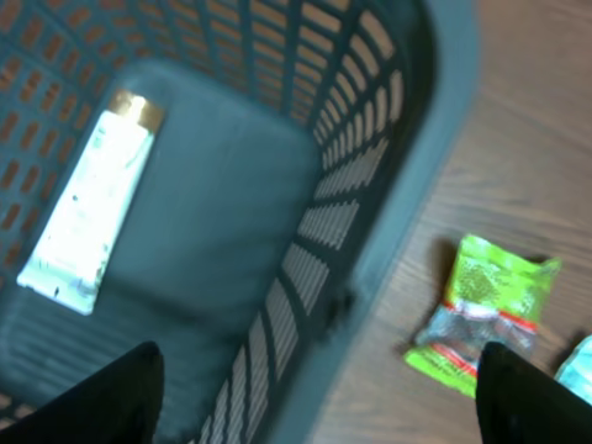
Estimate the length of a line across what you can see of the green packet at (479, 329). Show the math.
Physical span ≈ 15.4 cm
Endpoints: (452, 386), (516, 256)
Span in pixels = √((516 − 452)² + (386 − 256)²) = 145 px
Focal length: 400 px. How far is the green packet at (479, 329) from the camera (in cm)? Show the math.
Depth = focal length × physical span / span in pixels = 400 × 15.4 / 145 = 42.5 cm
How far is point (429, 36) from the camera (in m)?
0.167
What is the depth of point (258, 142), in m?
0.409
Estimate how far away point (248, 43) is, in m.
0.302
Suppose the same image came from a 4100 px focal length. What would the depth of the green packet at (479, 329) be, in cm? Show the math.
Depth = focal length × physical span / span in pixels = 4100 × 15.4 / 145 = 435.4 cm
